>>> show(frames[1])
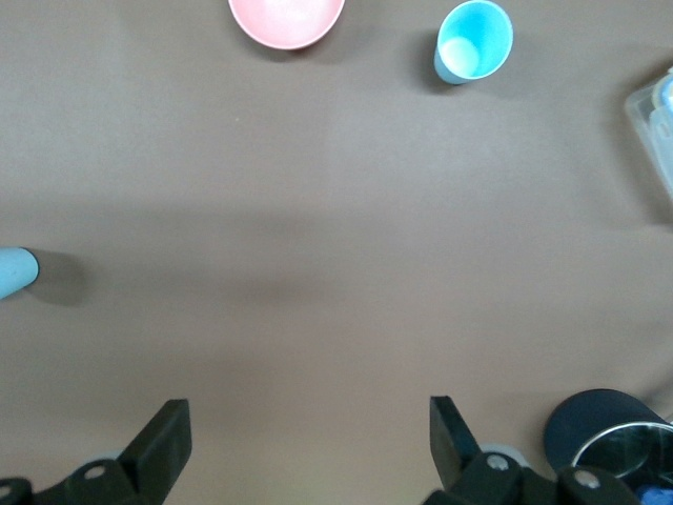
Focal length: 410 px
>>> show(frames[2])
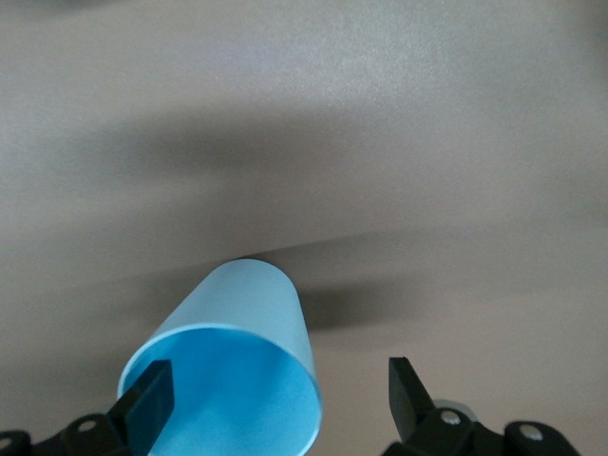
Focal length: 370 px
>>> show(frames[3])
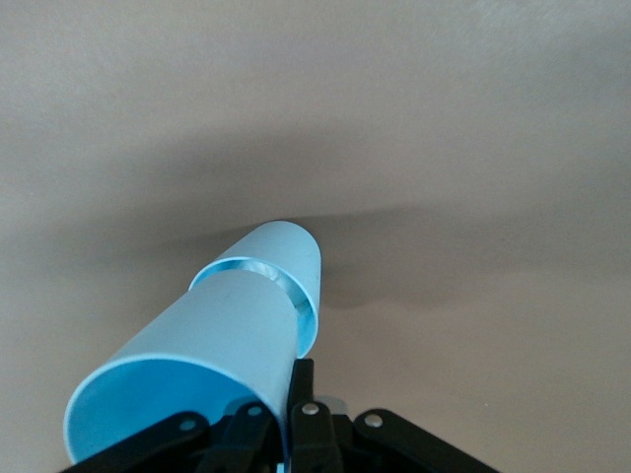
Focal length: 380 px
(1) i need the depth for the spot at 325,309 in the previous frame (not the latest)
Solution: 21.5 cm.
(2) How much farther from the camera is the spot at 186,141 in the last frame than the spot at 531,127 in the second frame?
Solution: 8.0 cm.
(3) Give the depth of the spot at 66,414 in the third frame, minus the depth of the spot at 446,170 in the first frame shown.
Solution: -40.9 cm.
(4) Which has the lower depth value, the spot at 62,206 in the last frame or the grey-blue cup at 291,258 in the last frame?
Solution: The grey-blue cup at 291,258 in the last frame.
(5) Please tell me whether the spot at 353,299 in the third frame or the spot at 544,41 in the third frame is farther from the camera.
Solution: The spot at 353,299 in the third frame.
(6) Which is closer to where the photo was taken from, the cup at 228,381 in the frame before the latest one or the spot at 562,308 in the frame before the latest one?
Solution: The cup at 228,381 in the frame before the latest one.
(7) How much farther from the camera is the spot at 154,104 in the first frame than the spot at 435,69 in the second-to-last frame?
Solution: 35.7 cm.
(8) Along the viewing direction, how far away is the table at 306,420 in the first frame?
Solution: 61.2 cm.
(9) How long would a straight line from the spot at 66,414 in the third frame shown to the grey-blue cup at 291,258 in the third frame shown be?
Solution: 11.7 cm.
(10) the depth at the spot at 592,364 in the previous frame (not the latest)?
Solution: 23.0 cm.
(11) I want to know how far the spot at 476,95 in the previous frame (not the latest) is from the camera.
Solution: 17.8 cm.
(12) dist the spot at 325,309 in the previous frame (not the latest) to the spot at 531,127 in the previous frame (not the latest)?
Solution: 14.5 cm.
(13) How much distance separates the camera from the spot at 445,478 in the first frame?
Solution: 12.7 cm.
